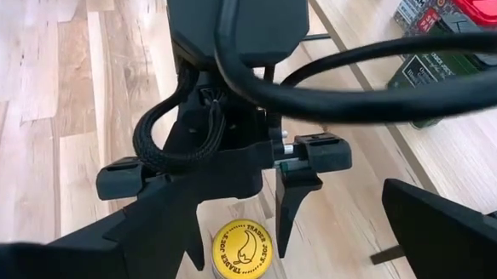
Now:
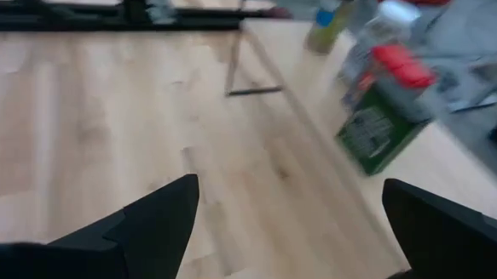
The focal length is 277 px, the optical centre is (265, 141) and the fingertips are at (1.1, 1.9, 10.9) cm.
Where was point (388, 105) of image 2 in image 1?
[454, 45]
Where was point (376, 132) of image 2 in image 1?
[434, 78]
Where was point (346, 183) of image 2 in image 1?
[393, 130]
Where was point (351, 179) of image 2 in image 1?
[398, 127]
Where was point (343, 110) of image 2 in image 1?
[399, 56]
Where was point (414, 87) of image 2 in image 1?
[489, 23]
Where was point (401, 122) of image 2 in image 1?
[467, 67]
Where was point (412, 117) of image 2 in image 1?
[483, 60]
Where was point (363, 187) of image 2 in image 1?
[411, 138]
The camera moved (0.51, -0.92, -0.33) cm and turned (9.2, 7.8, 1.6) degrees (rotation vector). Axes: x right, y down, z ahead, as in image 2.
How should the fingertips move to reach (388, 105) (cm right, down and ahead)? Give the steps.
In image 1: (454, 45)
Lens distortion: small, but the parallax is too slight for a reliable depth
Depth by eye ~ 24.0 cm
Right of the camera = (x - centre x) * depth / focal length = (388 - 265) * 24.0 / 277 = 10.7 cm
Down from the camera = (y - centre y) * depth / focal length = (105 - 141) * 24.0 / 277 = -3.1 cm
Offset = (right, down, depth) - fingertips = (10.7, -3.1, 24.0) - (1.1, 1.9, 10.9) = (9.6, -5.0, 13.1) cm
Between the fingers? no
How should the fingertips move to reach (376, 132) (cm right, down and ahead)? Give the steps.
In image 1: (434, 78)
Lens distortion: small
With the camera's turn undone = (434, 78) rotated by (-9.2, -7.8, -1.6) degrees = (382, 122)
Parallax in y = 122 - 132 = -10 px
Pixels from centre = 122 - 141 = -19 px
Depth = (focal length * move down - pixels from centre * move ahead) / parallax = (277 * (-0.92) - (-19) * (-0.33)) / (-10) = (-254.84 - 6.27) / (-10) = -261.11 / (-10) = 26.1 cm
Right of the camera = (x - centre x) * depth / focal length = (376 - 265) * 26.1 / 277 = 10.5 cm
Down from the camera = (y - centre y) * depth / focal length = (132 - 141) * 26.1 / 277 = -0.8 cm
Offset = (right, down, depth) - fingertips = (10.5, -0.8, 26.1) - (1.1, 1.9, 10.9) = (9.4, -2.7, 15.2) cm
Between the fingers? no
